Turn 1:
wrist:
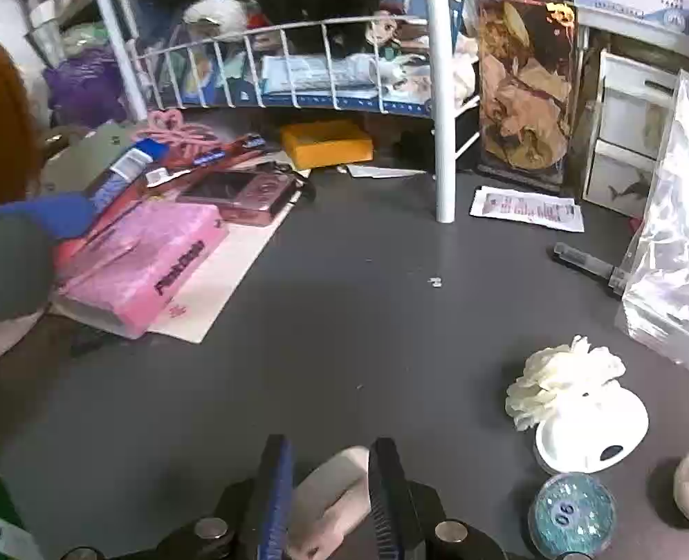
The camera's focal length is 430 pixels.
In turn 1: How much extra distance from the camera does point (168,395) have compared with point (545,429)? around 53 millimetres
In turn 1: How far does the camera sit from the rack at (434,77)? around 228 millimetres
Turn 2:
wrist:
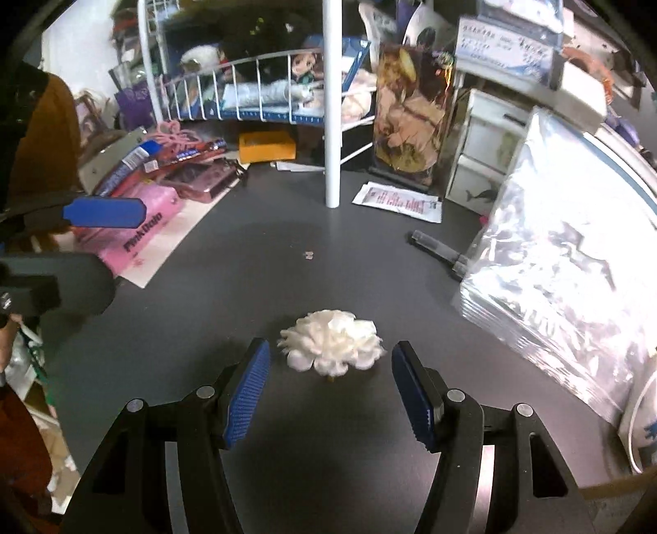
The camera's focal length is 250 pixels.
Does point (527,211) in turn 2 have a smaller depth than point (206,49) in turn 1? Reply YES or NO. YES
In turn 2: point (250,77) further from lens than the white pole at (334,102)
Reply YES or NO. YES
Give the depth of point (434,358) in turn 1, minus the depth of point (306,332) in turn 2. 90 millimetres
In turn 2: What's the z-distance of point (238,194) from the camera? around 247 millimetres
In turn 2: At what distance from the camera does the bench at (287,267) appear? around 182 millimetres
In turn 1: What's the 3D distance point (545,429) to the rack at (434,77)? around 197 millimetres
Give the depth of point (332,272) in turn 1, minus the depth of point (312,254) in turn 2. 78 millimetres
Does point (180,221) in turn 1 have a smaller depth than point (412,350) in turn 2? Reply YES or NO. NO
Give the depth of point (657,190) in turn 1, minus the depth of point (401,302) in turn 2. 33 millimetres
